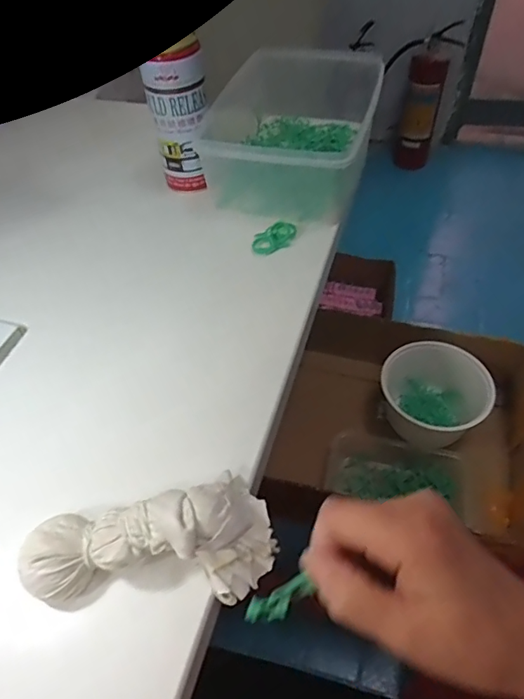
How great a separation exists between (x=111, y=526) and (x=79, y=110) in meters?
0.719

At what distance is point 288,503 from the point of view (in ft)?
1.768

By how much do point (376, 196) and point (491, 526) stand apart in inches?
69.30

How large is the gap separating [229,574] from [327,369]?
452 millimetres

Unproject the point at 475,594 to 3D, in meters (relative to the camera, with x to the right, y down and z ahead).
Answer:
(0.090, 0.104, 0.209)

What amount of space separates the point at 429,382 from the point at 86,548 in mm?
541

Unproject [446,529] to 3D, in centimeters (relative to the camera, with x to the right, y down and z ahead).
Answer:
(8.2, 8.0, 21.9)

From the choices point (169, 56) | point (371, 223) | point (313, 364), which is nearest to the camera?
point (169, 56)

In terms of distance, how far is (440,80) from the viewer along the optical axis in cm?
176.2

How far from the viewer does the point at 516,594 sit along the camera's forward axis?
0.732ft

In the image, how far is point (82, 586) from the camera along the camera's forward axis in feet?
1.019

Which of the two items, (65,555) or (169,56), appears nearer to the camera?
(65,555)

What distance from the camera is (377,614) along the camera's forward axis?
8.44 inches

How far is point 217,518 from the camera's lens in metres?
0.295

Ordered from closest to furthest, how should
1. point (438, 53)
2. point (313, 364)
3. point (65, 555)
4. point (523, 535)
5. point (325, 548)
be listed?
point (325, 548), point (65, 555), point (523, 535), point (313, 364), point (438, 53)

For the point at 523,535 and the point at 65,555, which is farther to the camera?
the point at 523,535

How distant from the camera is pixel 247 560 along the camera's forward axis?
31.5 cm

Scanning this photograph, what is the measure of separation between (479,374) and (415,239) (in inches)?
60.65

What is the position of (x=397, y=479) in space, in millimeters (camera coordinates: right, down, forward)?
(171, 164, 622)

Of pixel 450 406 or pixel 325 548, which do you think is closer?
pixel 325 548

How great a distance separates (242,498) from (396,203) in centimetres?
198.4

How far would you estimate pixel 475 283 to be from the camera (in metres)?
1.546

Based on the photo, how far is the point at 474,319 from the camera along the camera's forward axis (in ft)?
4.906
